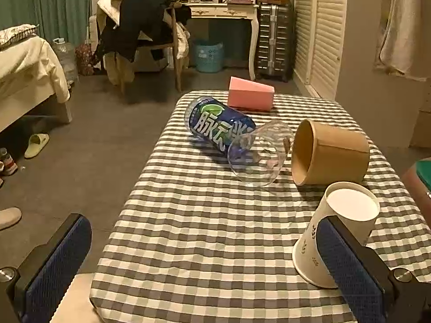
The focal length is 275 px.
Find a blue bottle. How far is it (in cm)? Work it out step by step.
Location: (216, 126)
Opposite edges: (206, 142), (228, 107)
Size in pixels = sqrt((228 - 206)**2 + (142 - 107)**2) = 41 px
True size ~ 6.2 cm
Distance = focal length * true size / size in pixels = 275 * 6.2 / 41 = 41.6 cm
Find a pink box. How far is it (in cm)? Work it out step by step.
Location: (250, 95)
Opposite edges: (228, 92), (274, 97)
Size in pixels = sqrt((274 - 228)**2 + (97 - 92)**2) = 46 px
True size ~ 9.6 cm
Distance = focal length * true size / size in pixels = 275 * 9.6 / 46 = 57.4 cm
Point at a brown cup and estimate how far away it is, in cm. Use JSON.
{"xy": [330, 152], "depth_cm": 29.8}
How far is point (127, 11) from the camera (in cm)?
152.5
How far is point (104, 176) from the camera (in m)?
1.176
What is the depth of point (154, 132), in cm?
155.0
